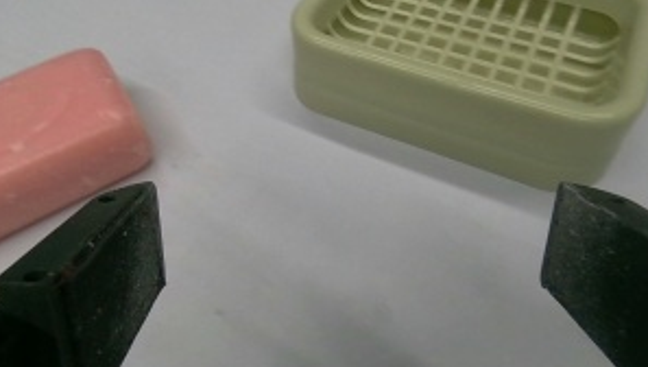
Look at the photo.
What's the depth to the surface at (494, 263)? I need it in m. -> Looks like 0.150 metres.
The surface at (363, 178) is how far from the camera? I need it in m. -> Somewhere near 0.171 metres.
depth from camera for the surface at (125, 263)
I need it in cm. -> 7.8 centimetres, roughly.
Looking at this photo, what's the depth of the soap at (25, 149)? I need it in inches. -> It's about 6.0 inches away.
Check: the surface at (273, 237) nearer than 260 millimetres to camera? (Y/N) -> Y.
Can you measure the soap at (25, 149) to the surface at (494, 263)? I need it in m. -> It's about 0.156 metres.
